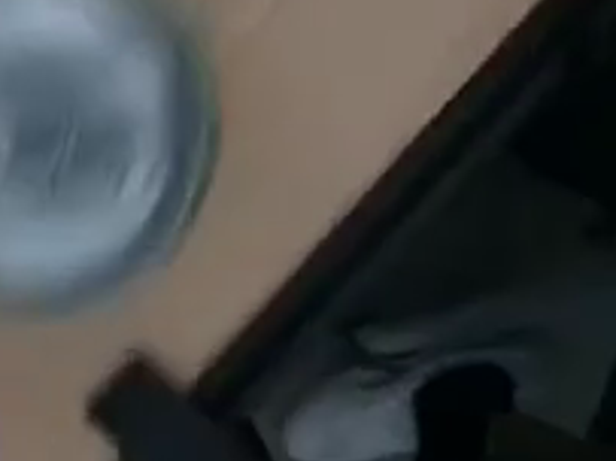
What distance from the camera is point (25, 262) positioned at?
26.8 centimetres

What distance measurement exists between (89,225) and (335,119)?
7.6cm

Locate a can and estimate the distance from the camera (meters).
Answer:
(25,122), 0.259 meters

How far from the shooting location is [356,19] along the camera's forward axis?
0.926 ft

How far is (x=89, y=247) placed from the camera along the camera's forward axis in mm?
272

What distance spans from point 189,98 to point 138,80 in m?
0.015

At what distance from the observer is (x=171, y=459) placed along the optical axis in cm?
28.4

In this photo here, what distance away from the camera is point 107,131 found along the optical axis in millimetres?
267

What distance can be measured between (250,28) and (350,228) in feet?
0.213

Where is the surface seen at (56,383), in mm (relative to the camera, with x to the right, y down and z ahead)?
(-74, 45, 279)

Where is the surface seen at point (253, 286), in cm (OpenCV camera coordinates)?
(-1.7, 1.7, 29.1)

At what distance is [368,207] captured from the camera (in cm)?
29.5

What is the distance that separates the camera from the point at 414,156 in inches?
11.65

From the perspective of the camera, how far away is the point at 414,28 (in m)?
0.289

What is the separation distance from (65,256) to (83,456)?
6.2cm
